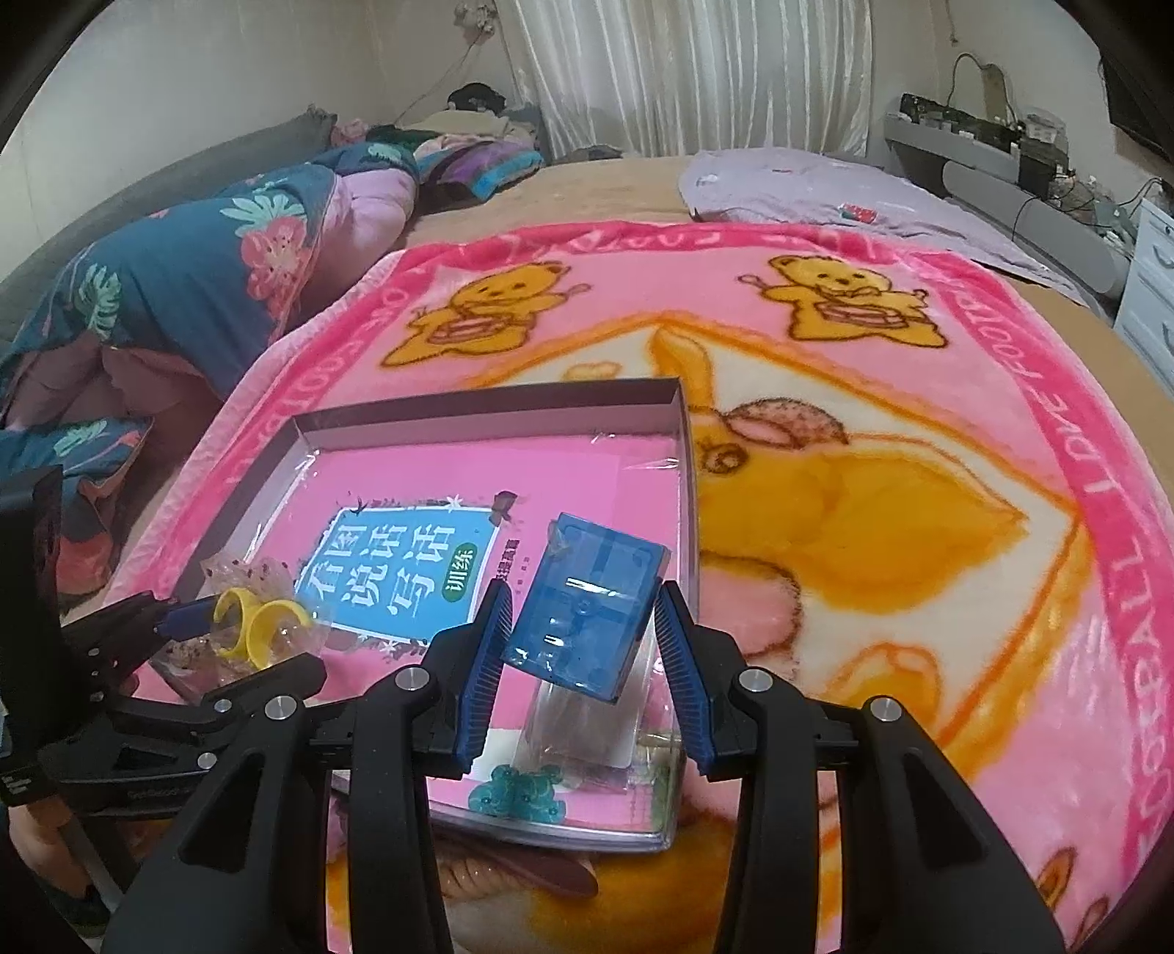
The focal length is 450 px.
Could you tell me whether the blue box located at 580,624 would fit into a gap 5 cm wide?
Answer: Yes.
Estimate how far from the lens the lilac cloth located at 829,190 is.
Answer: 67.5 cm.
Camera-to-blue box located at 580,624 range?
Answer: 10.5 cm.
Give me the direct distance from the lilac cloth located at 829,190 to the blue box located at 580,624.
Answer: 98.9 cm.
